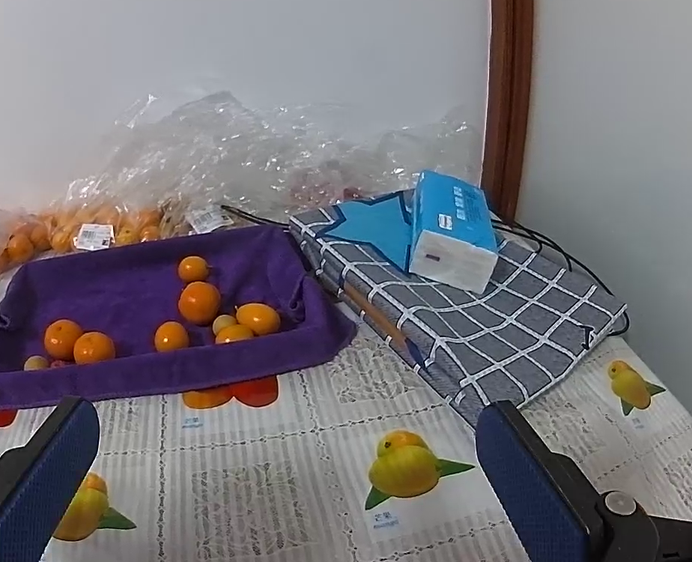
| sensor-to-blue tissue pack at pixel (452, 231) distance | 46.3 cm |
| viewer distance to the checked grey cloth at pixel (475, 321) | 43.8 cm |
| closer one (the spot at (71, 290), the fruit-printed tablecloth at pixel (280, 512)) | the fruit-printed tablecloth at pixel (280, 512) |
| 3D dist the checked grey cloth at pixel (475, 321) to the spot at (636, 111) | 36.3 cm |
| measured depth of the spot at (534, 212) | 73.7 cm |
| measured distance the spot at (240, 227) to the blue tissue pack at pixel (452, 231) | 26.5 cm |
